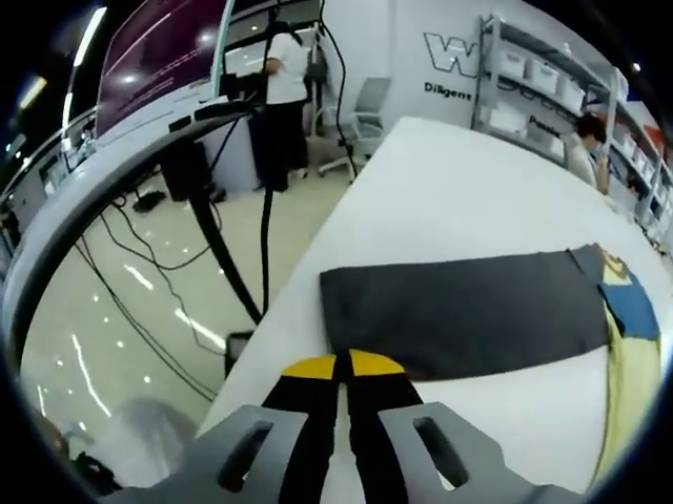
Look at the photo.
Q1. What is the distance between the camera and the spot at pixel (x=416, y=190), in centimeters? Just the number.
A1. 27.8

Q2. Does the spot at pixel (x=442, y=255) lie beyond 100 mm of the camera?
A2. yes

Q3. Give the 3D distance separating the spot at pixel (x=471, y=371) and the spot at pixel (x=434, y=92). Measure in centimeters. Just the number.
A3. 256.7

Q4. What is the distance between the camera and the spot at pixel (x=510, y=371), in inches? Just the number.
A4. 4.1

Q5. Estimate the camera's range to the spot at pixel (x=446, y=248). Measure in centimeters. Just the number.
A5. 19.5

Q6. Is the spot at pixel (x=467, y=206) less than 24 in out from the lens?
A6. yes

